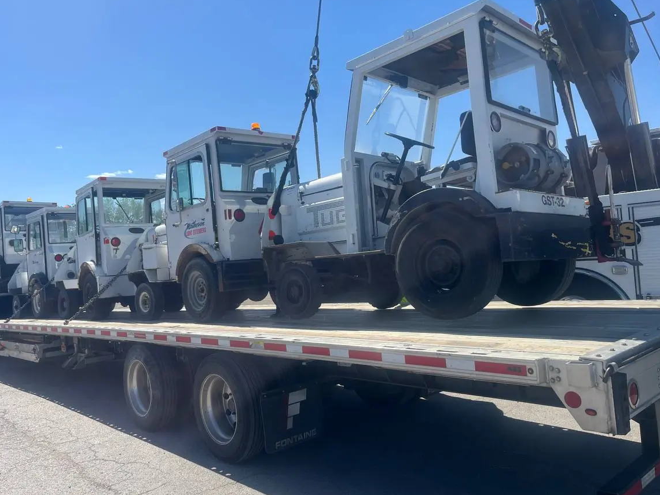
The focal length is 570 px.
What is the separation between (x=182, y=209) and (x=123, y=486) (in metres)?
4.05

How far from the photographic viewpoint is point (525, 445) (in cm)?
505

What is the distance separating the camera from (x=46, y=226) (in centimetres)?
1224

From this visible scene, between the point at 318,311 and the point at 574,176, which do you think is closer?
the point at 574,176

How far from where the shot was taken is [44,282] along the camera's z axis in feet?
39.1

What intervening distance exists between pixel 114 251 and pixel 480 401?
6.56m

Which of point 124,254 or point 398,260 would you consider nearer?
point 398,260

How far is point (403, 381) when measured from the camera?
415 cm

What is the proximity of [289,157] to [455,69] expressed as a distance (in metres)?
2.19

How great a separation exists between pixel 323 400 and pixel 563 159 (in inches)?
127

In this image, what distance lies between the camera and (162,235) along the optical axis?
913 centimetres

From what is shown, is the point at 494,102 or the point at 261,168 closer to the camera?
the point at 494,102

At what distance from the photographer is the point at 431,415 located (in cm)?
617

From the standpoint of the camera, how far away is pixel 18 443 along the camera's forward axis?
6045 mm

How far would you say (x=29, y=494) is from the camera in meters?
4.63

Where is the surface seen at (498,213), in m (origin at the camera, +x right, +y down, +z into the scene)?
(1.25, -0.25, 4.22)

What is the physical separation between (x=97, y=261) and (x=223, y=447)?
19.4 feet

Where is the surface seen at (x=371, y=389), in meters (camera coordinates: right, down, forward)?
(0.41, 1.39, 5.62)

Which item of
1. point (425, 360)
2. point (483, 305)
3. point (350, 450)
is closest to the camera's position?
point (425, 360)

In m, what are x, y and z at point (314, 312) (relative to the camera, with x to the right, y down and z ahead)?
(-0.16, 0.67, 5.87)

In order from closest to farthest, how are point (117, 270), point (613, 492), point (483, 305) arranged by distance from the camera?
point (613, 492) → point (483, 305) → point (117, 270)

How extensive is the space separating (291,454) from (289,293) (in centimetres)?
159

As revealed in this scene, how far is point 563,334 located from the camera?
12.4 ft
